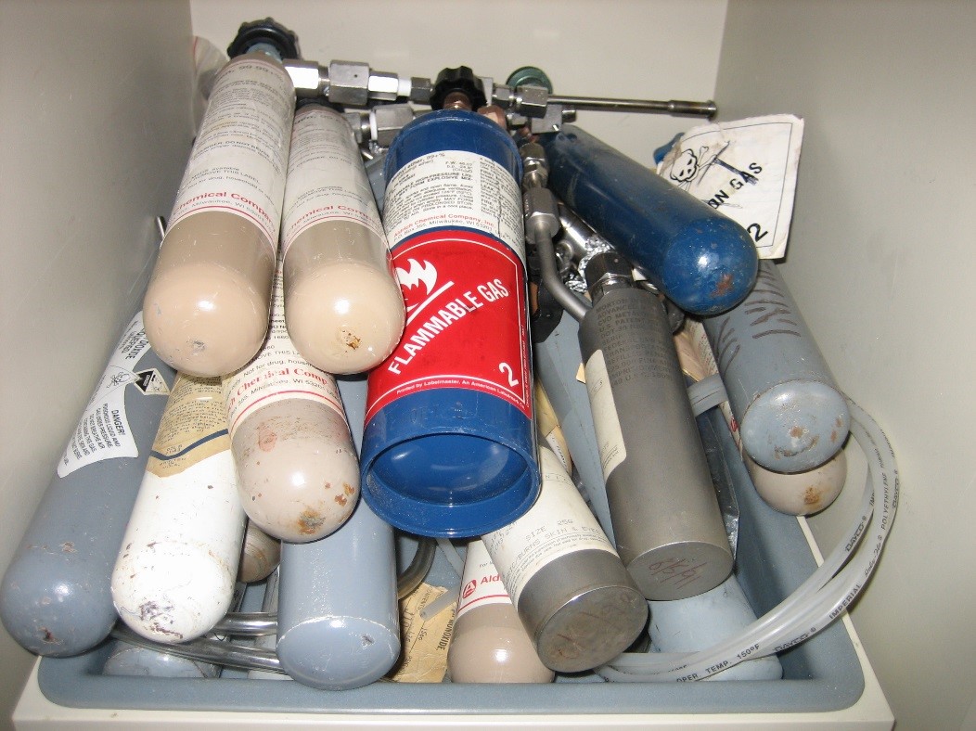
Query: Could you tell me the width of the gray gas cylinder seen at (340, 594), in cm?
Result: It measures about 5.3 cm.
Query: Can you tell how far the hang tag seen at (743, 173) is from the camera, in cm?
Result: Estimated at 58.5 cm.
